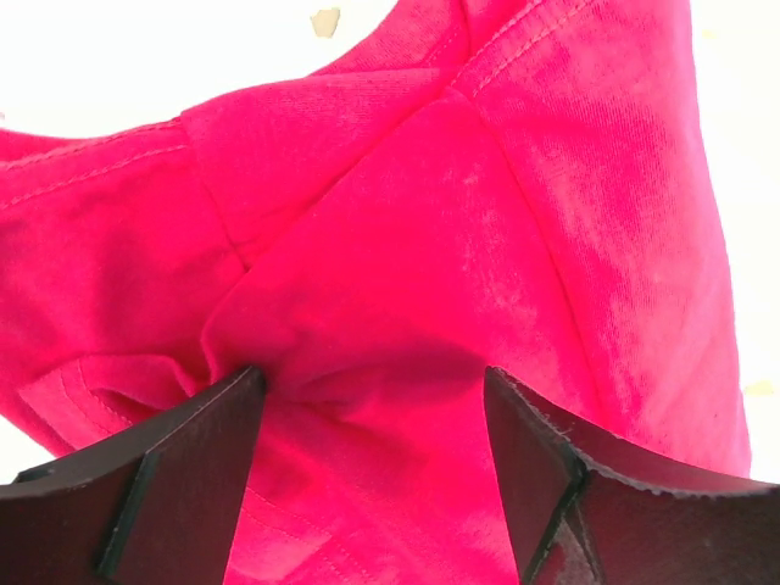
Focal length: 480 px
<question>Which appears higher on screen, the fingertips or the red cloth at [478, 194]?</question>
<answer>The red cloth at [478, 194] is higher in the frame.</answer>
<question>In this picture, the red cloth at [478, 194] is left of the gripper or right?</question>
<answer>Right, I think.</answer>
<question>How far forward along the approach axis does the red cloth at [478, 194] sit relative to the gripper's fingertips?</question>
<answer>Roughly 2.9 centimeters ahead of the tips.</answer>
